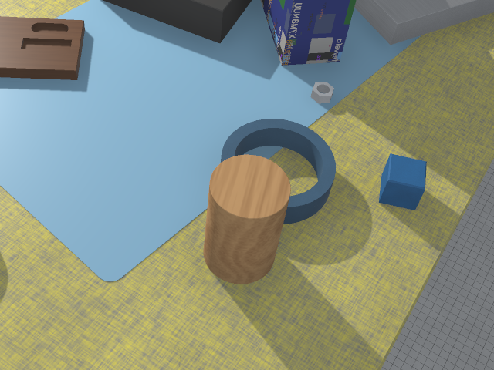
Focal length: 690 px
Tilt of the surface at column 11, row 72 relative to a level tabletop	90 degrees
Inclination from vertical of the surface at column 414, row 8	90 degrees
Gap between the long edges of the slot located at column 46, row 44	1.7 centimetres
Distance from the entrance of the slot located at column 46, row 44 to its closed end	0.4 centimetres
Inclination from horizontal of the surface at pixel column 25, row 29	0 degrees
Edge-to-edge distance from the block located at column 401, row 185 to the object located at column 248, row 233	10.6 centimetres
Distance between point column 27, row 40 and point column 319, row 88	28.7 centimetres
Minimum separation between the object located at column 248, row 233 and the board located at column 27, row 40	21.2 centimetres
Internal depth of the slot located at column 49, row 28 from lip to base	0.5 centimetres
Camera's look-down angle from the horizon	51 degrees
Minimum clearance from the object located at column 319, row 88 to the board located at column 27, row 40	22.4 centimetres
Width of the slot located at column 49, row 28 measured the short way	1.5 centimetres
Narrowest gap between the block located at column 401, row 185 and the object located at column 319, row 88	9.6 centimetres
